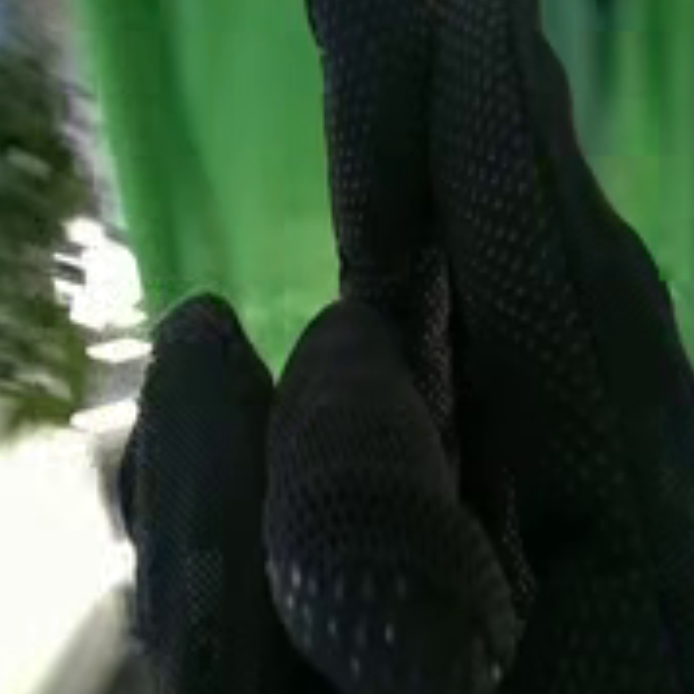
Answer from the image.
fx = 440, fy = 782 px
Q: What's the camera's distance to the spot at pixel 29,33? Tell me briefly.
A: Around 224 cm.
Q: How far from the camera would you say the spot at pixel 29,224 is? Tell me briefly.
A: 239 cm.
Q: Depth estimate for the spot at pixel 60,204, please. Tell me briefly.
A: The camera is 240 cm from the spot at pixel 60,204.
